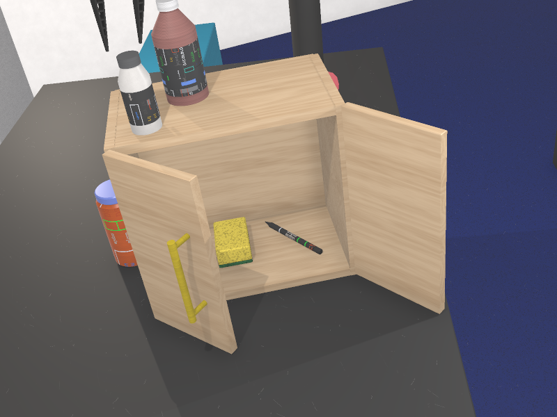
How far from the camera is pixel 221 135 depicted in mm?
943

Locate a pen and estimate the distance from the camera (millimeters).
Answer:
[295,238], 1186 millimeters

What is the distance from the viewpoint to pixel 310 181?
1236 mm

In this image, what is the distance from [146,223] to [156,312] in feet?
0.641

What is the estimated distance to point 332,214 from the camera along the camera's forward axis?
47.37 inches

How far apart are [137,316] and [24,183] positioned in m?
0.573

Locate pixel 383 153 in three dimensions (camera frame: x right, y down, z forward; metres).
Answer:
(0.143, -0.076, 0.933)

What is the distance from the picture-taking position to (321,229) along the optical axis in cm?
121.2

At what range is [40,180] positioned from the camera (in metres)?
1.514

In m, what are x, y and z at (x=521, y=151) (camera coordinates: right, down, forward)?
(0.938, -0.219, 2.629)

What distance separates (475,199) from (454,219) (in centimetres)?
14.2

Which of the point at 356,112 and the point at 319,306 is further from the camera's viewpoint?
the point at 319,306

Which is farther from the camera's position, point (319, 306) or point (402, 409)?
point (319, 306)

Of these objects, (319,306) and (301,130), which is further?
(301,130)

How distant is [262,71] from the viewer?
1072 millimetres

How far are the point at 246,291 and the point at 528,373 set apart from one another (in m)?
1.009

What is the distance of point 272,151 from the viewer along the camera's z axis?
1.191 meters

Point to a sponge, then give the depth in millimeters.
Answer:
(232,242), 1153 millimeters

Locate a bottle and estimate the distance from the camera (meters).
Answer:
(138, 94), 0.913 meters

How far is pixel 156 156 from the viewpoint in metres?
1.161
